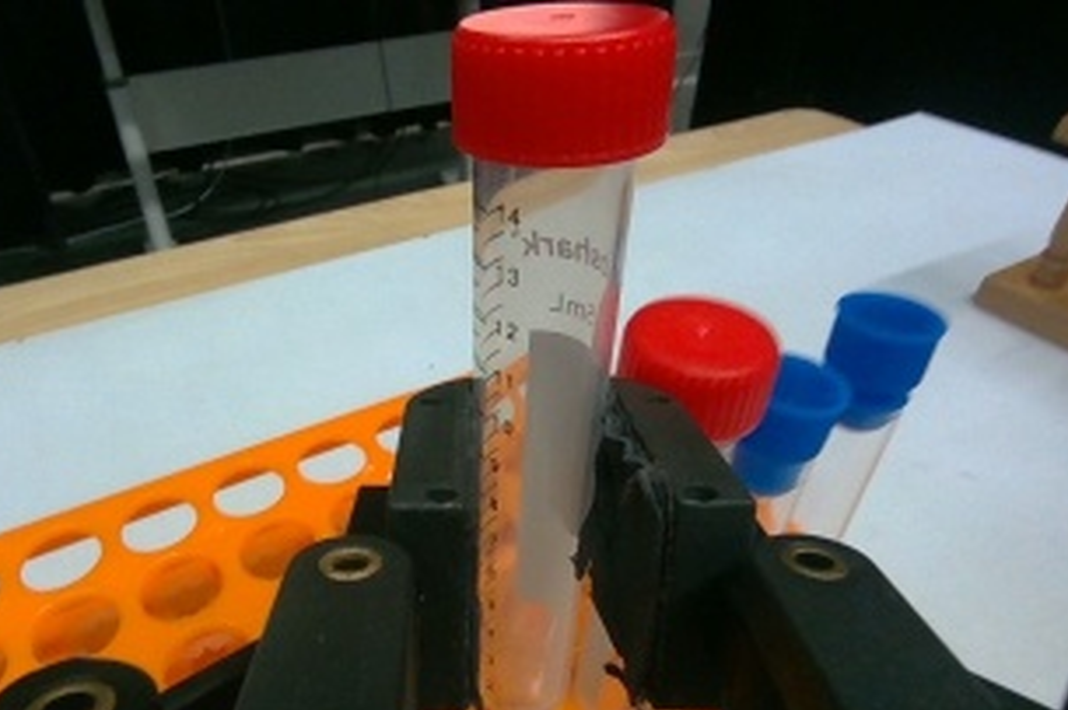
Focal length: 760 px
Question: real length of the blue cap located at (891,327)?
Answer: 2.2 cm

Question: What's the camera depth reading for the blue cap located at (891,327)?
Answer: 11.9 cm

